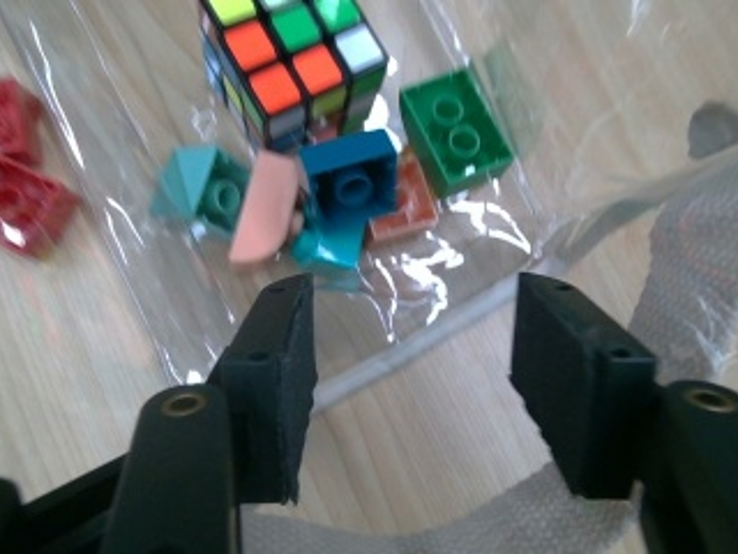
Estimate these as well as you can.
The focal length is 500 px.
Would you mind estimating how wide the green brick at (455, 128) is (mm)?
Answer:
roughly 35 mm
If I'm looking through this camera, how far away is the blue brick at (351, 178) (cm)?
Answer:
19.8 cm, roughly.
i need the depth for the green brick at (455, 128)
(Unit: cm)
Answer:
Around 21.2 cm.
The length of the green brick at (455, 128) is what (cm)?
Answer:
Approximately 5.0 cm.
